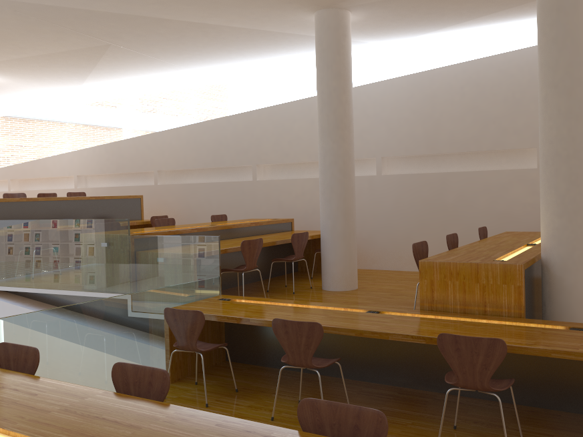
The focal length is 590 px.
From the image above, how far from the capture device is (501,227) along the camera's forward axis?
303 inches

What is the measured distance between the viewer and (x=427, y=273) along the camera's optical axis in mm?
4490

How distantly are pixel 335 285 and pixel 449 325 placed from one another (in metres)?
2.97

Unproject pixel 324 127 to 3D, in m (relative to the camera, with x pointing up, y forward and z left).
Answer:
(1.06, 6.85, -0.39)

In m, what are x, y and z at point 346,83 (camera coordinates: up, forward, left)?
(1.56, 6.83, -0.64)

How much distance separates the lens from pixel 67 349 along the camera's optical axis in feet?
13.9

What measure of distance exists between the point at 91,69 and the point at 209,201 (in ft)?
9.66

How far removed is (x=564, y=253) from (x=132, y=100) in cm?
887

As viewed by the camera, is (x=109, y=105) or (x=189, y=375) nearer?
(x=189, y=375)

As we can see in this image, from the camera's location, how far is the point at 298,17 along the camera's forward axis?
7.14 meters

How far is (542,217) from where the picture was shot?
453cm

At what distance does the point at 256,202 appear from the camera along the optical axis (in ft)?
31.9

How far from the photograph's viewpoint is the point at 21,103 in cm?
1266

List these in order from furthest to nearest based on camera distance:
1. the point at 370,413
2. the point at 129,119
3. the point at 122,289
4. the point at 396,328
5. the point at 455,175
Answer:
the point at 129,119, the point at 455,175, the point at 122,289, the point at 396,328, the point at 370,413

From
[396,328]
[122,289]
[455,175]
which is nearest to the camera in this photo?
[396,328]

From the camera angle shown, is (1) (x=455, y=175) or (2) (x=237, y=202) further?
(2) (x=237, y=202)

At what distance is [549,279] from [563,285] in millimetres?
118

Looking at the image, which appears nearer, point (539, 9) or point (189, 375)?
point (539, 9)

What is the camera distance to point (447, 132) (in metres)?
8.02

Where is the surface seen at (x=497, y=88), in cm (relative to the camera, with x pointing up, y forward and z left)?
(169, 764, -268)

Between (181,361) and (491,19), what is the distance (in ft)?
17.9

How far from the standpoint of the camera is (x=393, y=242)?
27.9ft

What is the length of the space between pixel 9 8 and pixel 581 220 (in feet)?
22.2
